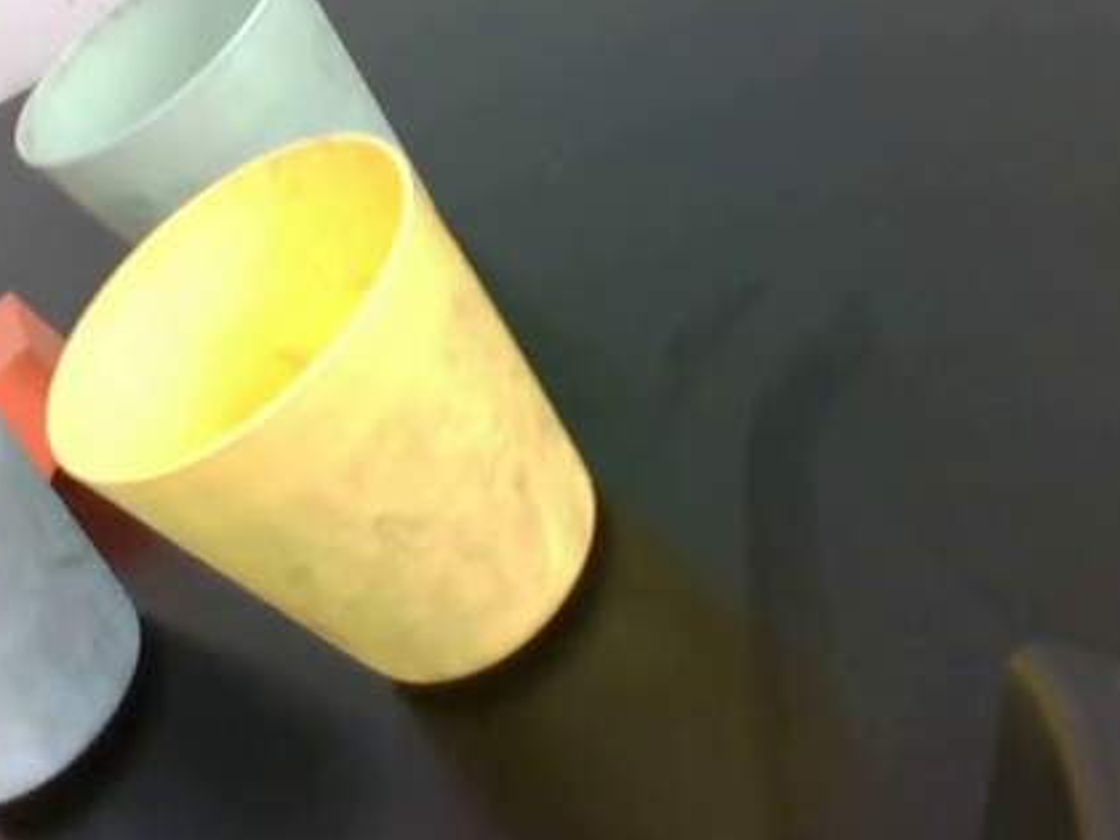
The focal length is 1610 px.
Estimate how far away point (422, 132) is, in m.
0.449
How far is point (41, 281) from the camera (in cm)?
51.6
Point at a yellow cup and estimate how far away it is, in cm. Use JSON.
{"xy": [321, 422], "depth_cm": 25.1}
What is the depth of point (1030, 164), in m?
0.319
